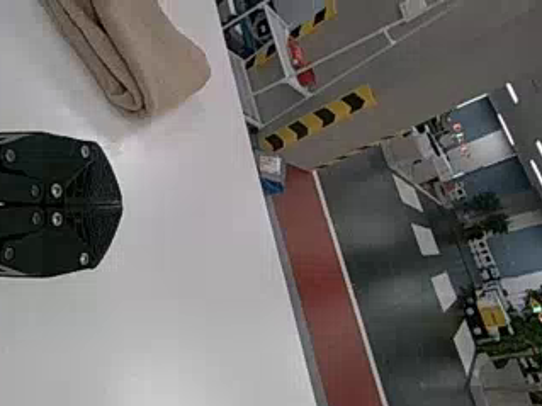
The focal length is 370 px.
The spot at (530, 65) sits 2353 mm from the camera.
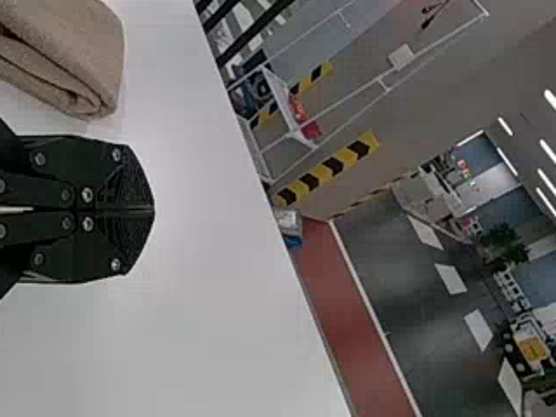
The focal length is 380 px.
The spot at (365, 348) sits 2608 mm from the camera.
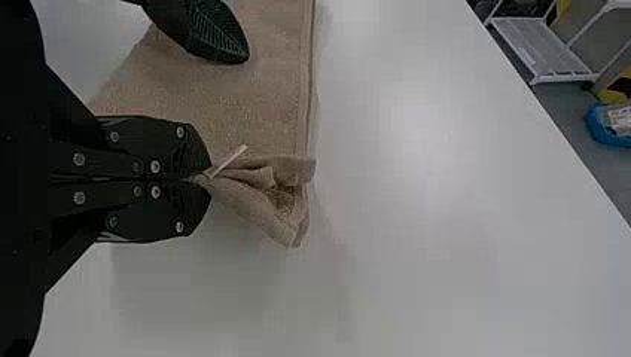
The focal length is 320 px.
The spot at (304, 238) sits 253 mm from the camera.
